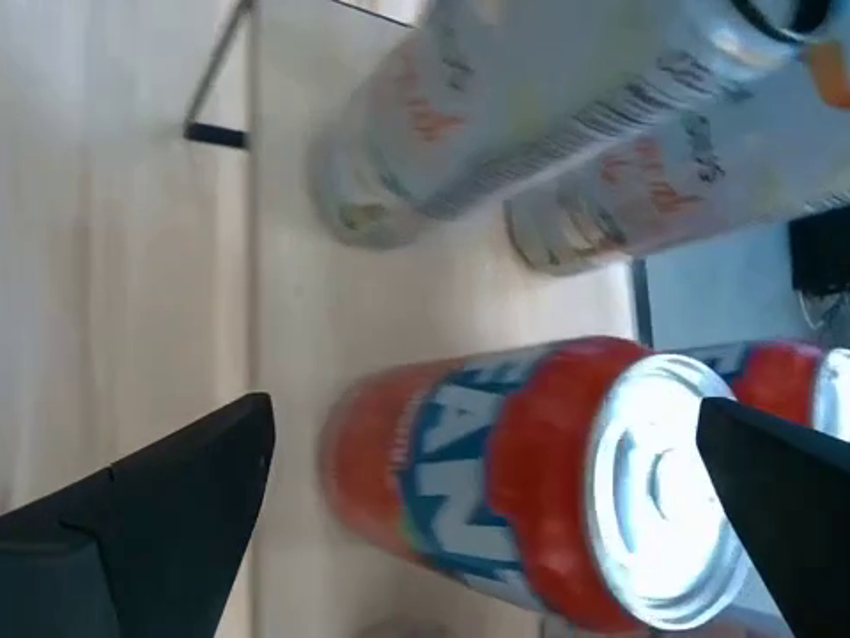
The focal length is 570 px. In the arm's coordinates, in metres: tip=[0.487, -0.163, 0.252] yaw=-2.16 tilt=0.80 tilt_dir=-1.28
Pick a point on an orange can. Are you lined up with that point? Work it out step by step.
Orange can: at (487, 470)
Where the gripper would land if lowered vertically: (460, 418)
Error right in the image ≈ 0.004 m
Error up in the image ≈ -0.011 m
Image right, in the arm's axes = (cos(yaw), sin(yaw)) = (cos(-2.16), sin(-2.16)) = (-0.556, -0.831)
Image up, in the arm's axes = (-sin(yaw), cos(yaw)) = (0.831, -0.556)
Move = error right · image right + error up · image up = 0.004 · (-0.556, -0.831) + (-0.011) · (0.831, -0.556) = (-0.011, 0.003) m
Goal = tip + move = (0.487, -0.163) + (-0.011, 0.003) = (0.476, -0.160) m
Distance to move = √((-0.011)² + 0.003²) = 0.011 m
Lined up (within 0.02 m)? 0.011 < 0.02, so yes
